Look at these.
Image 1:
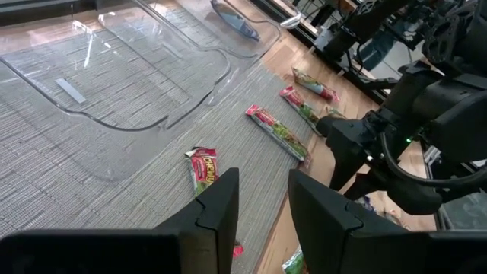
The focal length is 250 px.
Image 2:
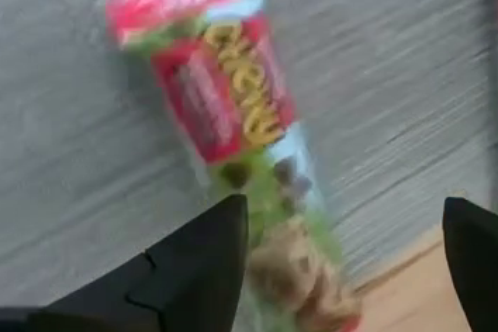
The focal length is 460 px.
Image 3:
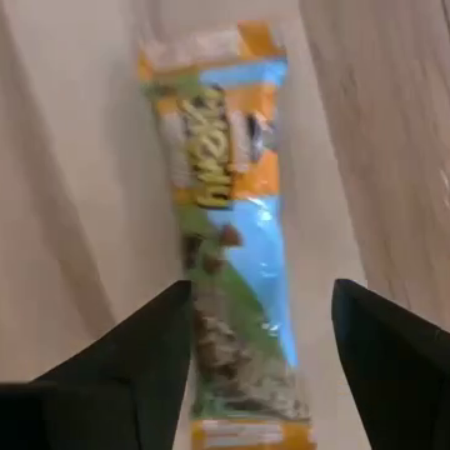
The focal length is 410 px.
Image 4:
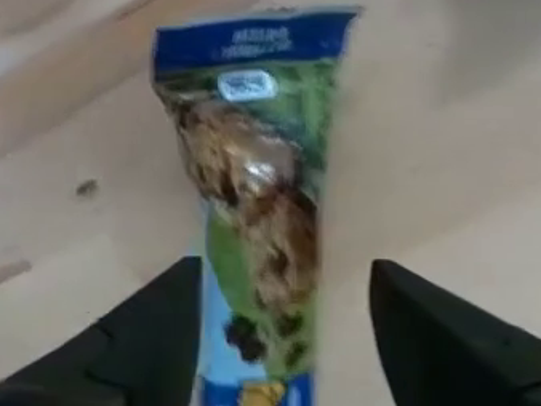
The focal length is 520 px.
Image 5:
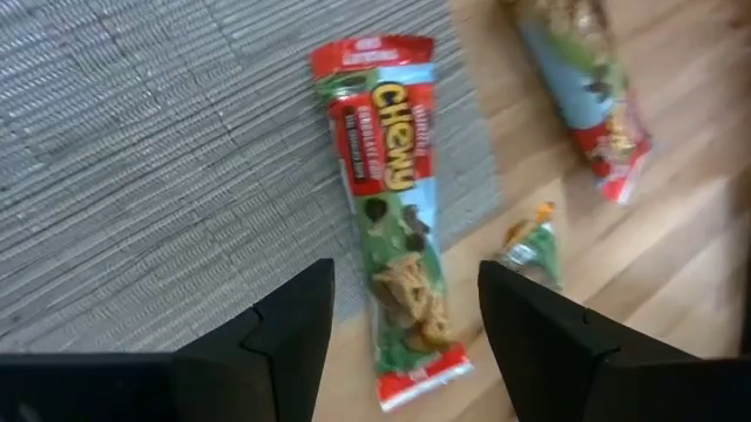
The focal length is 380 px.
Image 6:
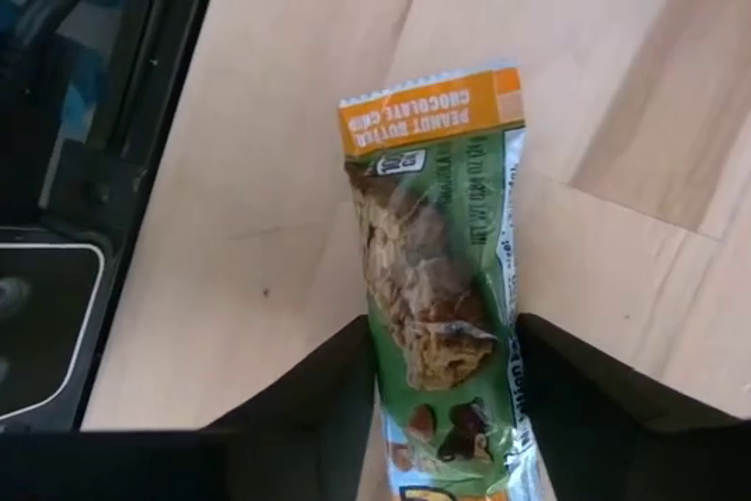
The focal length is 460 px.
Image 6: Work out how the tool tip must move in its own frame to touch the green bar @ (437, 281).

left 0.4cm, up 2.1cm, back 1.8cm

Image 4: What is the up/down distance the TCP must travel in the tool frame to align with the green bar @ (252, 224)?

up 1.8cm

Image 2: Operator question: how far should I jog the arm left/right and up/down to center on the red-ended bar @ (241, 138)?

left 2.7cm, up 1.9cm

